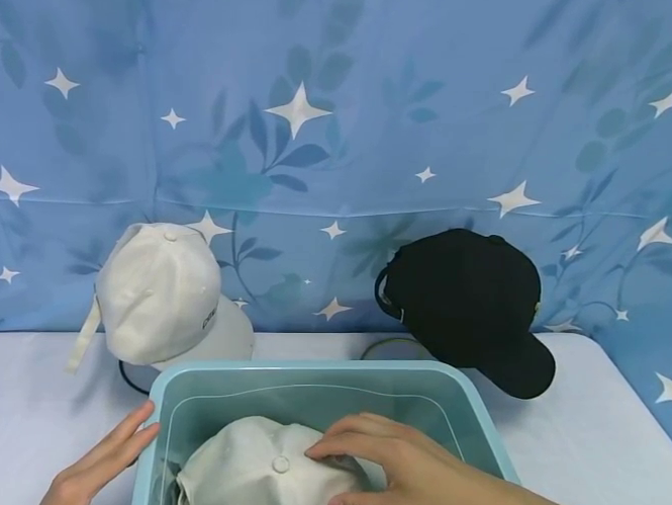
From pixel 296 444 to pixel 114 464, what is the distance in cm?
16.0

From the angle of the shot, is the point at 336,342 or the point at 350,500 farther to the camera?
the point at 336,342

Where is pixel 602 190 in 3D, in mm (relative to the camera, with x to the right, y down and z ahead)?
(310, -82, 629)

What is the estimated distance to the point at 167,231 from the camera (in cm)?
49.7

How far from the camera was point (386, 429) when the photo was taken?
0.407 metres

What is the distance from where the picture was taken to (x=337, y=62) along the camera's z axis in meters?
0.448

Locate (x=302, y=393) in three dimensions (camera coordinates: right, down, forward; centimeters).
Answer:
(-3.9, 18.0, 54.4)

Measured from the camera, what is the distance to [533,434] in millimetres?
676

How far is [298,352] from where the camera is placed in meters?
0.715

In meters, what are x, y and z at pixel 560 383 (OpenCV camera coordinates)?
(0.313, 0.207, 0.736)

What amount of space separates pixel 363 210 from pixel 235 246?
17.3 centimetres

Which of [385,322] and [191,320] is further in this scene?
[385,322]

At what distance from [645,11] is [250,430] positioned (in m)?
0.544

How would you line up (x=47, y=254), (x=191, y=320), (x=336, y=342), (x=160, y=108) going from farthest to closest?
(x=336, y=342) → (x=47, y=254) → (x=191, y=320) → (x=160, y=108)

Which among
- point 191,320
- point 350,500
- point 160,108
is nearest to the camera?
point 350,500

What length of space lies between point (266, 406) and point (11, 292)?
39.8cm

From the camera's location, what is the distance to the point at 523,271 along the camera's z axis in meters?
0.564

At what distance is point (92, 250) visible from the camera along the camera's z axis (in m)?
0.585

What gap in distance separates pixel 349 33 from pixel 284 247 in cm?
28.7

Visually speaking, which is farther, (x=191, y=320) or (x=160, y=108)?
(x=191, y=320)

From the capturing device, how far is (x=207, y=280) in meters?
0.514

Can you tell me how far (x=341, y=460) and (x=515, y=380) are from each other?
25.3 centimetres

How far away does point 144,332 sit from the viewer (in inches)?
19.09
